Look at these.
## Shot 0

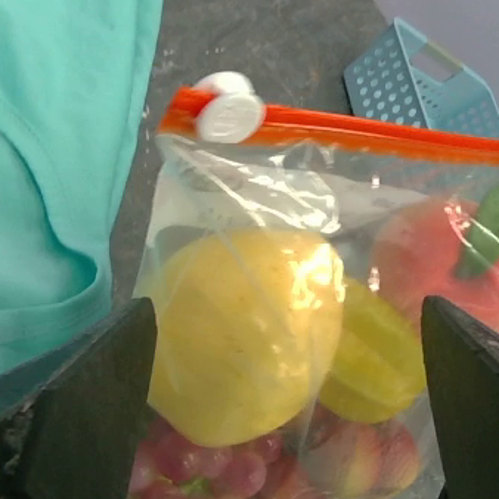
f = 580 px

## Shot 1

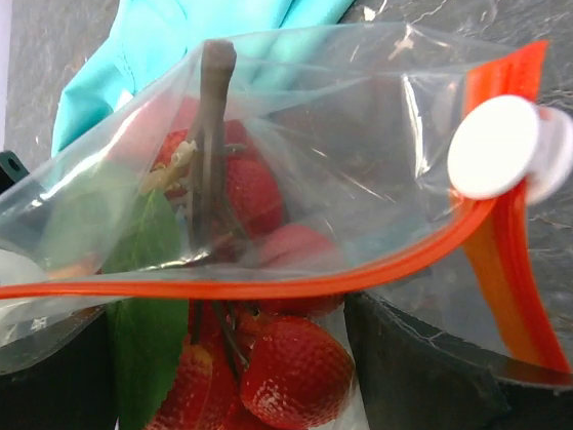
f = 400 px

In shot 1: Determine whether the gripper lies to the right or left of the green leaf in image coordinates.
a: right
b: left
a
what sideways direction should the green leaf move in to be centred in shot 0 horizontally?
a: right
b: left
b
